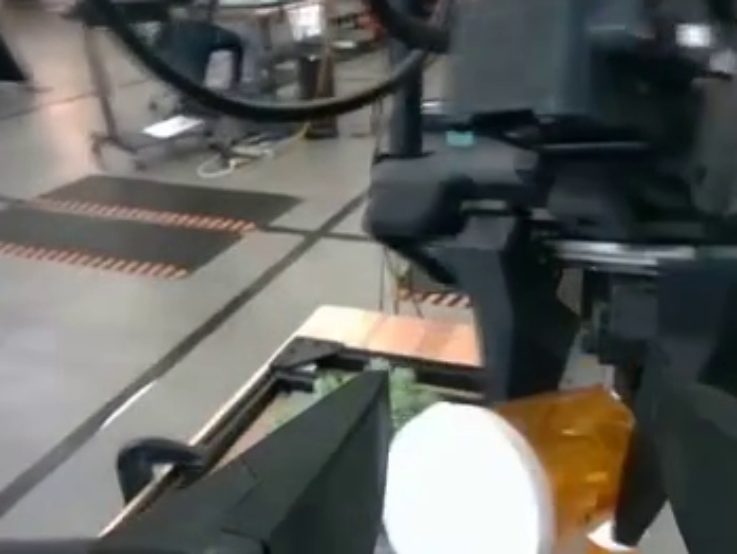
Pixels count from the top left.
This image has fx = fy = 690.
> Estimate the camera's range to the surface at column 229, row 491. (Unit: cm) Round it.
7 cm
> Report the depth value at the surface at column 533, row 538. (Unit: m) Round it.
0.14 m
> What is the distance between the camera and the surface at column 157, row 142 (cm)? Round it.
449 cm
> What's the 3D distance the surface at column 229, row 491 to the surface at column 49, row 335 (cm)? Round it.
276 cm
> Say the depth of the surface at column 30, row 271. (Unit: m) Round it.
3.08 m
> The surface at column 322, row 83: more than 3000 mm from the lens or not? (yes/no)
yes
